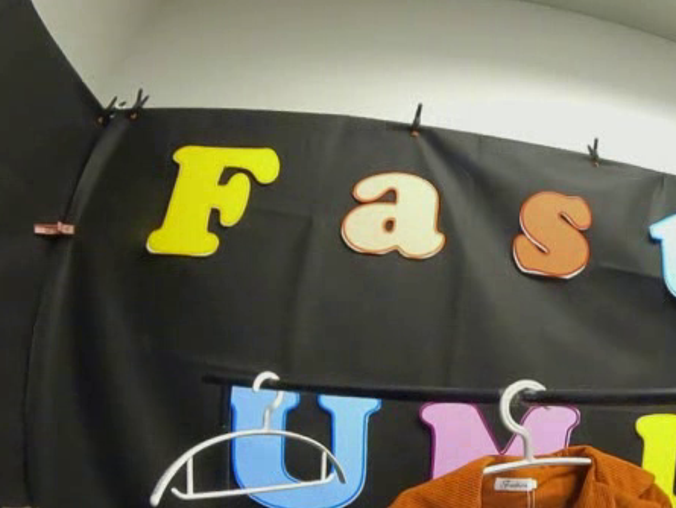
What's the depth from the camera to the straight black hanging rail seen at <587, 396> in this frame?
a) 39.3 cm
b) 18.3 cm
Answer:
a)
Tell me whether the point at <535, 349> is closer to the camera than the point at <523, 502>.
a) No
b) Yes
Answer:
a)
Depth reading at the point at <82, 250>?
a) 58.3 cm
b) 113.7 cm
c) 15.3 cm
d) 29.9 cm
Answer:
b)
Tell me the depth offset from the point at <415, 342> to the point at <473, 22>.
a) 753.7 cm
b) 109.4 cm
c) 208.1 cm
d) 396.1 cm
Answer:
b)
